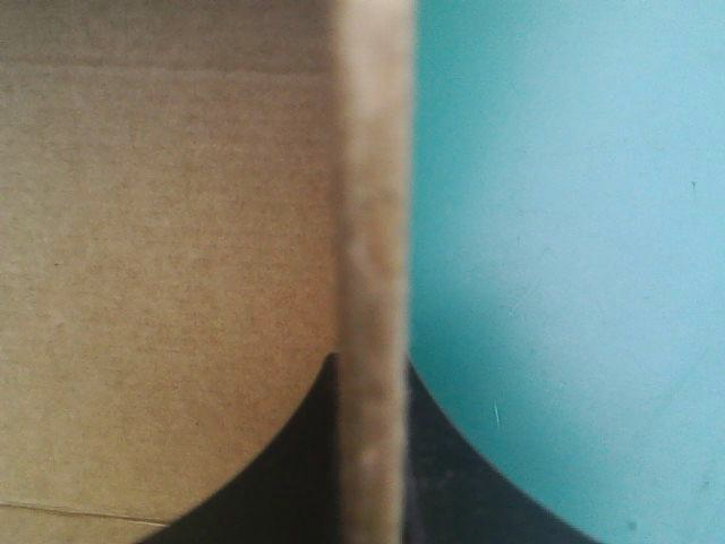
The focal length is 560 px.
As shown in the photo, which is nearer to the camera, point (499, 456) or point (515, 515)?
point (515, 515)

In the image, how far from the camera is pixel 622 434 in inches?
10.85

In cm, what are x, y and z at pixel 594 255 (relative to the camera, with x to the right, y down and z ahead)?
(12.6, 0.5, 30.4)

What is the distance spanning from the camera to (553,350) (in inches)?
11.66

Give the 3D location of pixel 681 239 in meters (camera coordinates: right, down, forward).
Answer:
(0.166, -0.003, 0.293)

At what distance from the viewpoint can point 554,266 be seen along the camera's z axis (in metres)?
0.308

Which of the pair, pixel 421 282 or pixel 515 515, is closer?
pixel 515 515

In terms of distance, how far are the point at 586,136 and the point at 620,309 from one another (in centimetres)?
10.2

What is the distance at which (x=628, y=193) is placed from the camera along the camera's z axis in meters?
0.308

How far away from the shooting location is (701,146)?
0.304 m

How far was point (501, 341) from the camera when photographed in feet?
1.002

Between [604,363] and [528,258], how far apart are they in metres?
0.066

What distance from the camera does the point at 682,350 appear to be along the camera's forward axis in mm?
278

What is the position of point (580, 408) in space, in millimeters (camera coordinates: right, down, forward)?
(111, 82, 284)

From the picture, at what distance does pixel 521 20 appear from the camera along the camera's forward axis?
1.178ft

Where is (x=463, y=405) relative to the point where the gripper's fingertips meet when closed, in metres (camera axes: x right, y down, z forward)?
(0.054, 0.054, 0.179)

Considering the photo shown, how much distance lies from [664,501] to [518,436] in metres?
0.069

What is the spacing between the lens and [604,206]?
1.016ft

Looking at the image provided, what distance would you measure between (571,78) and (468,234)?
0.370 ft

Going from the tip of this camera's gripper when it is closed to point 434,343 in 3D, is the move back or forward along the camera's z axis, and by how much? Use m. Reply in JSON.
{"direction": "forward", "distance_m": 0.193}

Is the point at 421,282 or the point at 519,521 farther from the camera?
the point at 421,282

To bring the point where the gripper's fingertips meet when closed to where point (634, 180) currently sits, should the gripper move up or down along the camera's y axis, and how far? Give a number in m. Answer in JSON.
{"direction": "up", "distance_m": 0.068}

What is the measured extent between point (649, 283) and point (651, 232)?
0.028 meters

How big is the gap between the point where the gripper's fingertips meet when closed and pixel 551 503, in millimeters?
202

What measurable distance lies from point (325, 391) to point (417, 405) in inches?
0.64
